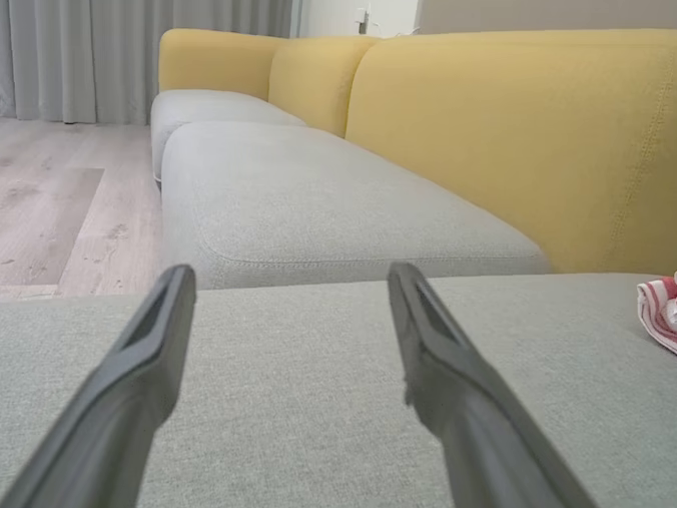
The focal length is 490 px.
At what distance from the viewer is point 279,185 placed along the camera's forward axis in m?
0.818

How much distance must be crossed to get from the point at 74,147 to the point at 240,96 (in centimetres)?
98.7

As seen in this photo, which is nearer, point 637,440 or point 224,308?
point 637,440

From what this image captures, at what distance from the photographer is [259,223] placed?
26.48 inches

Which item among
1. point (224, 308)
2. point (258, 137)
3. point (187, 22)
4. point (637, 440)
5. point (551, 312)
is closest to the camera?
point (637, 440)

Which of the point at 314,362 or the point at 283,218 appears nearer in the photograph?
the point at 314,362

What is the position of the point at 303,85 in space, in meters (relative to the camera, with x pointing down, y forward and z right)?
(-0.722, 2.075, -0.149)

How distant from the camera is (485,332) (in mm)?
403

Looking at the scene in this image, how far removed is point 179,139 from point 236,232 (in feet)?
2.455

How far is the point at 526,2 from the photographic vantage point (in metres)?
1.335

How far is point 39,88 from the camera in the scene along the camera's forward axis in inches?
119.56

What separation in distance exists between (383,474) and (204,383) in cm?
11.8

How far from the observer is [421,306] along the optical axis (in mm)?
94

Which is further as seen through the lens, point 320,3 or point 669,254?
point 320,3

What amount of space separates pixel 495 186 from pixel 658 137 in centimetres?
29.8

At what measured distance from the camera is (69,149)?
7.930 ft

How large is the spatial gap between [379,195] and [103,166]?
182.1 cm

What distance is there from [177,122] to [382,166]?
893 millimetres

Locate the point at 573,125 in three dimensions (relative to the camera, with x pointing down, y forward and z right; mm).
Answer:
(-204, 805, 369)

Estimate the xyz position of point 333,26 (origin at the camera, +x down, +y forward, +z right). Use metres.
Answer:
(-1.241, 2.640, -0.026)

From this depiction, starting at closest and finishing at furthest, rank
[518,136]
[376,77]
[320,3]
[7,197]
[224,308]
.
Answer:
[224,308] < [518,136] < [376,77] < [7,197] < [320,3]

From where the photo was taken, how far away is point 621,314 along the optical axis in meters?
0.487

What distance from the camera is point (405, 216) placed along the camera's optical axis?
756 millimetres
